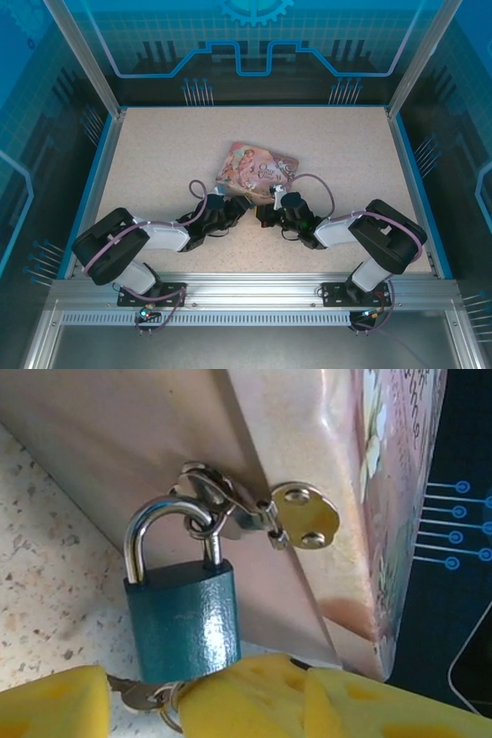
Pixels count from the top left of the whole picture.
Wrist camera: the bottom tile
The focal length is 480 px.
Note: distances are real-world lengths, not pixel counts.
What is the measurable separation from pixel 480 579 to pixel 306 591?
614 millimetres

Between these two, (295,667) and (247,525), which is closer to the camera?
(247,525)

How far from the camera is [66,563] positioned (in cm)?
14.2

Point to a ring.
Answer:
[169,710]

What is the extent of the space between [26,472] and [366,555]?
0.09m

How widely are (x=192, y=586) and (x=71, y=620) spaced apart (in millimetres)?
64

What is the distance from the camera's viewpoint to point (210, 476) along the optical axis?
9.8cm

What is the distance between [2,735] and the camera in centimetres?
6.9

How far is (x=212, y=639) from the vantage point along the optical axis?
11.0cm

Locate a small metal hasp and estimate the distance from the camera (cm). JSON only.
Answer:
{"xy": [284, 517], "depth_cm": 9.8}

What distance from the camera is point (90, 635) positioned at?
0.518 feet

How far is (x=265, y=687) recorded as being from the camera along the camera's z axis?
124 millimetres

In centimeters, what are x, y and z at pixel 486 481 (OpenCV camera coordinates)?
(33.6, -10.2, 69.7)

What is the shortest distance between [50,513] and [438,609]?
64.7 cm

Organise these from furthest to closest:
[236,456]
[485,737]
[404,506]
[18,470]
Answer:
[404,506], [18,470], [236,456], [485,737]

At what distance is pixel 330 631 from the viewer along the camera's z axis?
15.5 centimetres

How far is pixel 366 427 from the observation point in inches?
3.73

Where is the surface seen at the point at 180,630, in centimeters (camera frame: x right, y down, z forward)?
(-1.5, 1.7, 10.7)

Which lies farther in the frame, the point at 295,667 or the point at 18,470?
the point at 295,667
